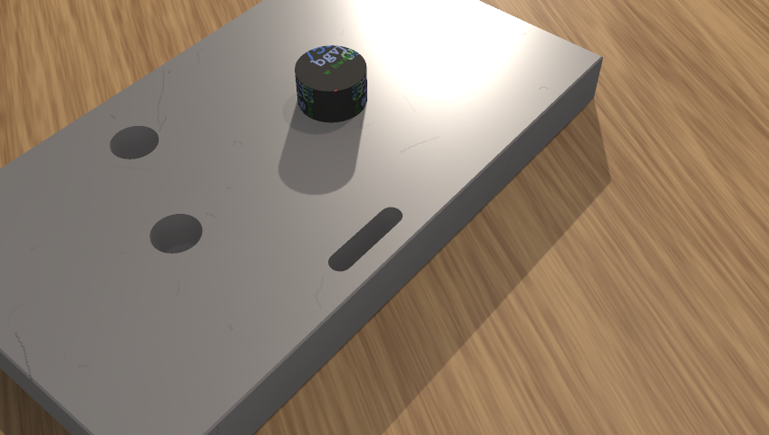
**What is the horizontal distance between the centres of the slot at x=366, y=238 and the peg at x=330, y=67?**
2.2 inches

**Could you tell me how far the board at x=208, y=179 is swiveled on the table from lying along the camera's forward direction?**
40 deg

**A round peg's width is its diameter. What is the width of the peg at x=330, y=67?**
0.8 inches

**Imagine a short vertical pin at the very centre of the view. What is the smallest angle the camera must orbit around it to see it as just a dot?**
41 deg

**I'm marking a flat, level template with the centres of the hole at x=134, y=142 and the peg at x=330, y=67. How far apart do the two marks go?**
2.3 inches

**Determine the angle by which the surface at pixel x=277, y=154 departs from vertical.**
90 deg

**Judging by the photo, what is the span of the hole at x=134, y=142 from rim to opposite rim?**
0.5 inches

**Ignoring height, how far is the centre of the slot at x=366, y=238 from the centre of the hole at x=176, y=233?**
1.9 inches

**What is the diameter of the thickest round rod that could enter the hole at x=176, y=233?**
0.5 inches

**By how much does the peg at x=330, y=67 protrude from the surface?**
0.5 inches

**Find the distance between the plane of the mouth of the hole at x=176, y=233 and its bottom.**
0.5 inches

